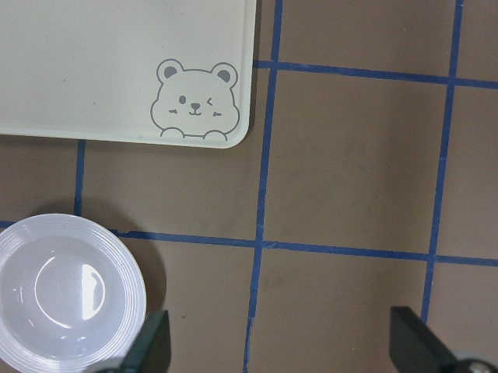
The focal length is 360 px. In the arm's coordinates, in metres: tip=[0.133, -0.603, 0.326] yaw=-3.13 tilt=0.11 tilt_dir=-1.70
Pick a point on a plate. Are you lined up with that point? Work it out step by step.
Plate: at (73, 289)
Spot straight below the gripper: (257, 227)
Error right in the image ≈ -0.249 m
Error up in the image ≈ -0.078 m
Image right, in the arm's axes = (cos(yaw), sin(yaw)) = (cos(-3.13), sin(-3.13)) = (-1.000, -0.012)
Image up, in the arm's axes = (-sin(yaw), cos(yaw)) = (0.012, -1.000)
Move = error right × image right + error up × image up = -0.249 × (-1.000, -0.012) + (-0.078) × (0.012, -1.000) = (0.248, 0.081) m
Goal = tip + move = (0.133, -0.603) + (0.248, 0.081) = (0.381, -0.522) m
Distance to move = √(0.248² + 0.081²) = 0.261 m
Lined up (within 0.02 m)? 0.261 ≥ 0.02, so no
